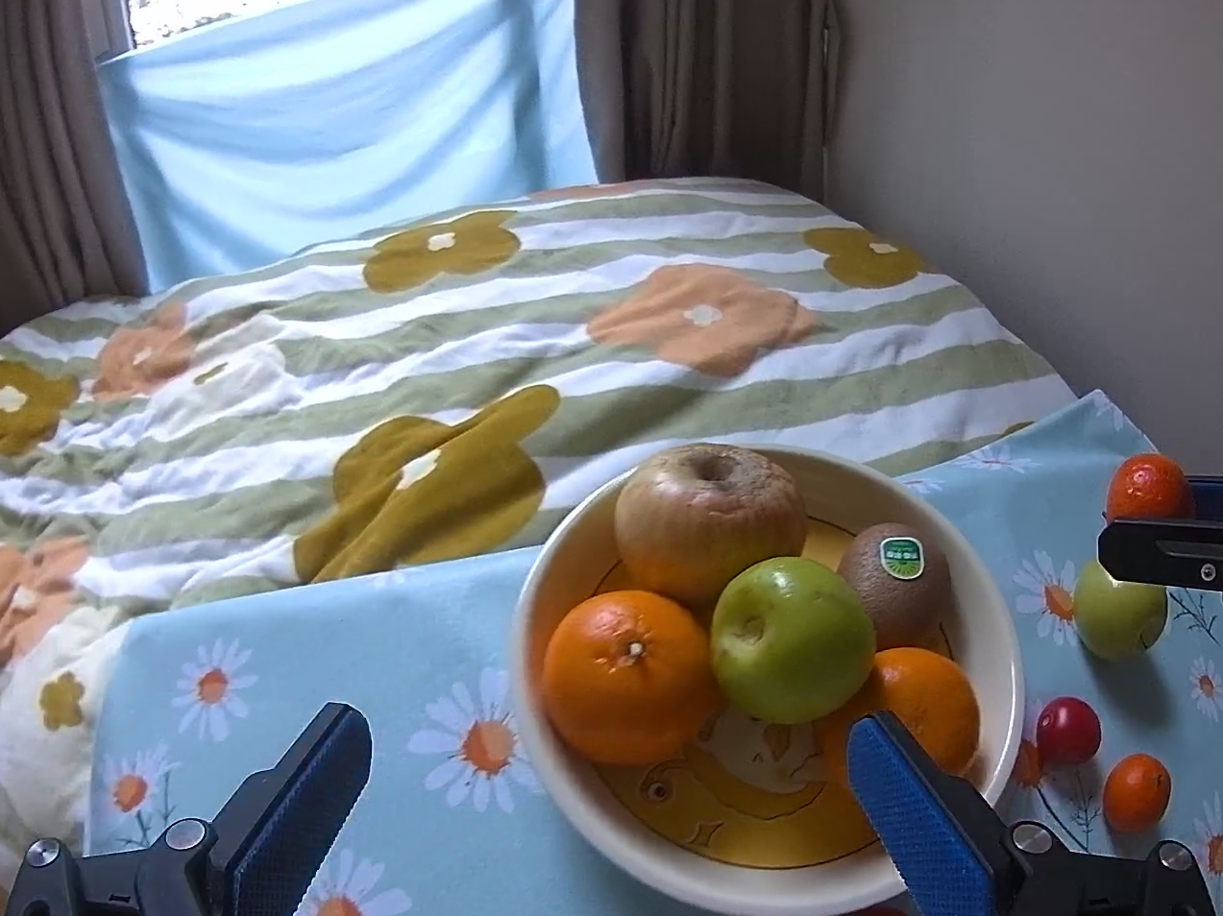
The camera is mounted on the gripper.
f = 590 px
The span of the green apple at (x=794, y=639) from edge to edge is 50 millimeters.
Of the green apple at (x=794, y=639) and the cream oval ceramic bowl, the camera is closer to the green apple.
